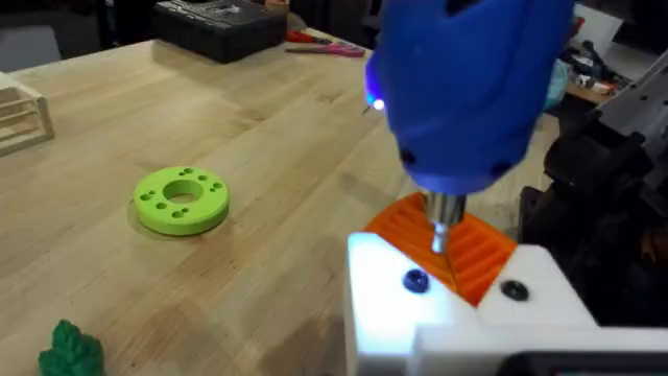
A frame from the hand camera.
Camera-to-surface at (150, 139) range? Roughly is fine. 47 centimeters.
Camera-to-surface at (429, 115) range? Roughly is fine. 10 centimeters.
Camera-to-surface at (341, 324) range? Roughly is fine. 32 centimeters.
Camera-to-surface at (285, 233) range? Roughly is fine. 39 centimeters.
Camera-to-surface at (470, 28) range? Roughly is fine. 8 centimeters.
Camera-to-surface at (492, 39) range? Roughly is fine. 8 centimeters.
